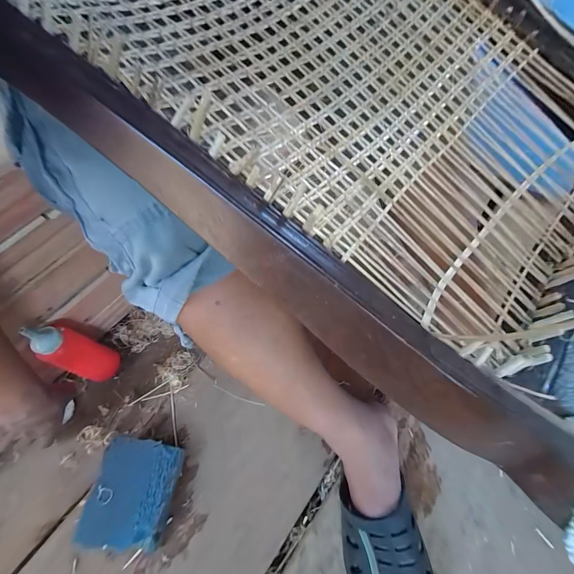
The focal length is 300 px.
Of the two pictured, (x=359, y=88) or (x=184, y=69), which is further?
(x=359, y=88)

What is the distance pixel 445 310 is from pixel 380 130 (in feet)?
0.497

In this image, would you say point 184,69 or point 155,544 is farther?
point 155,544

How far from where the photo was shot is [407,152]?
0.803 ft

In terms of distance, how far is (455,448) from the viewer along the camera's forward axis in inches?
16.55

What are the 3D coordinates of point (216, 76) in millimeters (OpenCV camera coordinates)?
(-49, -148, 212)

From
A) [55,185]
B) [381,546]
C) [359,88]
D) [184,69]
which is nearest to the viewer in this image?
[184,69]

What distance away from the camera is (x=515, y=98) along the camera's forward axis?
275 mm

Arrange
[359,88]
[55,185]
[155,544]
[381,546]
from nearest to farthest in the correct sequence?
[55,185]
[359,88]
[381,546]
[155,544]

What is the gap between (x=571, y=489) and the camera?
0.563ft

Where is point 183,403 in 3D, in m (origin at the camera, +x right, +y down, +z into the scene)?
(-0.160, 0.179, 0.463)

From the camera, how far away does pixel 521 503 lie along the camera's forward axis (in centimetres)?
38.4

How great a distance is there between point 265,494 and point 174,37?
0.494 m

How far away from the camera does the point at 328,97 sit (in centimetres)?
24.0

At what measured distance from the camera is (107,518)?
0.355 m

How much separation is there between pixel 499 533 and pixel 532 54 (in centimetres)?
52.7

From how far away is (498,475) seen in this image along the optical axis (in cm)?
40.3

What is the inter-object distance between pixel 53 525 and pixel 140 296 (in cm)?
38.0

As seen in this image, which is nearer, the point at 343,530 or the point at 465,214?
the point at 465,214

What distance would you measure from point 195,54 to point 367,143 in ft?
0.462

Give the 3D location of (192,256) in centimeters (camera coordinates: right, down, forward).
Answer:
(-7.5, -2.4, 23.9)

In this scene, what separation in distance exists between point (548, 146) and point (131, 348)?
2.028 feet

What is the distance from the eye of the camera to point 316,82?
0.792ft
